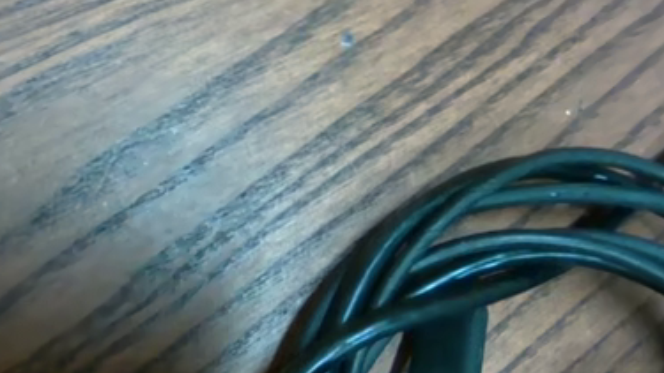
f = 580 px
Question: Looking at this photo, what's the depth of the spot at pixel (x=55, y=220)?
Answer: Approximately 0.096 m

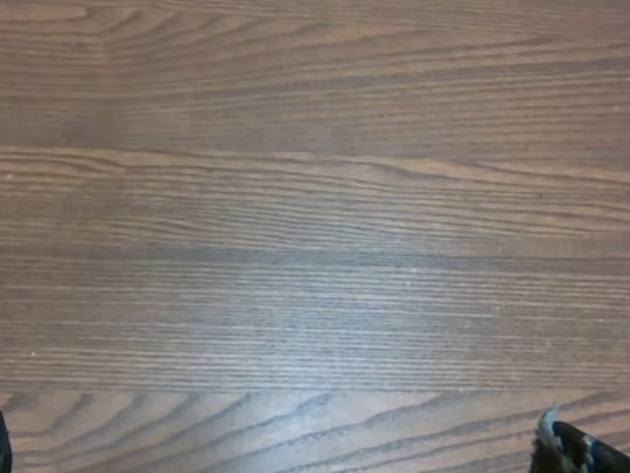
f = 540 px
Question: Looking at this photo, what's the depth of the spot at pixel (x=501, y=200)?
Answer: Approximately 0.391 m

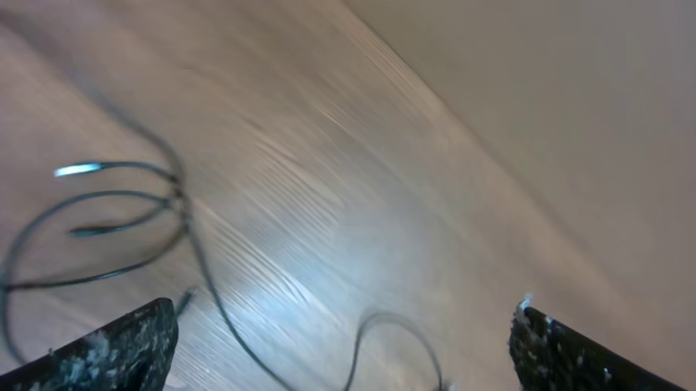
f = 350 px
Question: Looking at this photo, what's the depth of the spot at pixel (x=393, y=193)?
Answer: Approximately 0.525 m

